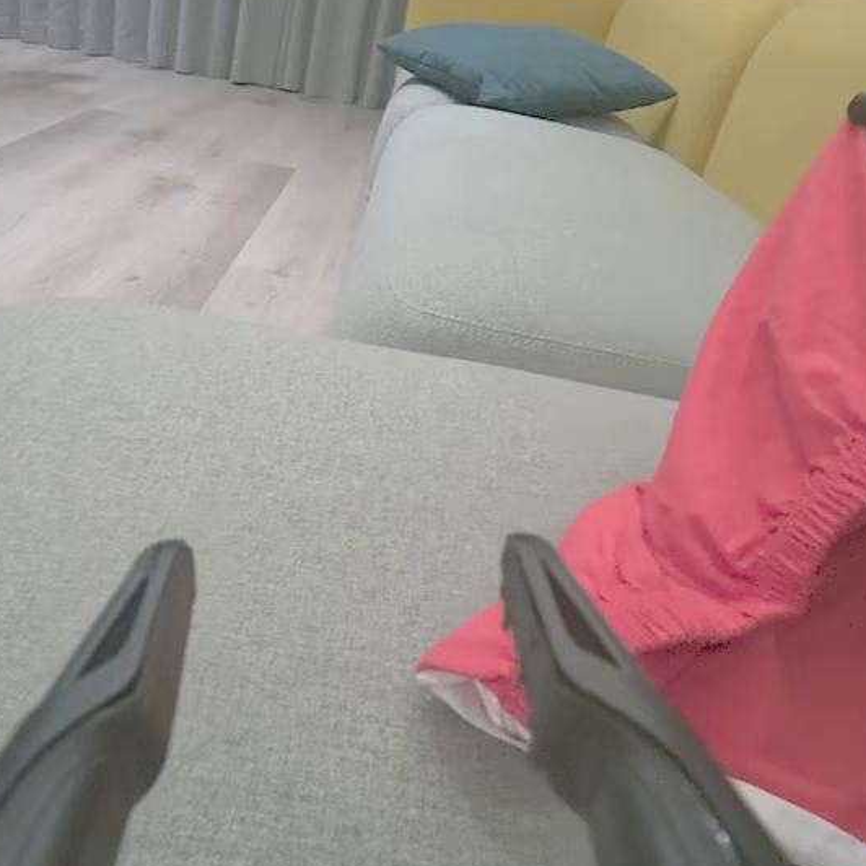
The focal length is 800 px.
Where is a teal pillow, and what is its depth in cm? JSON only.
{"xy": [505, 65], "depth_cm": 155.9}
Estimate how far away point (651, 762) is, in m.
0.07
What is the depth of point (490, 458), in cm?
37.3
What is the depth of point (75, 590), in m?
0.27
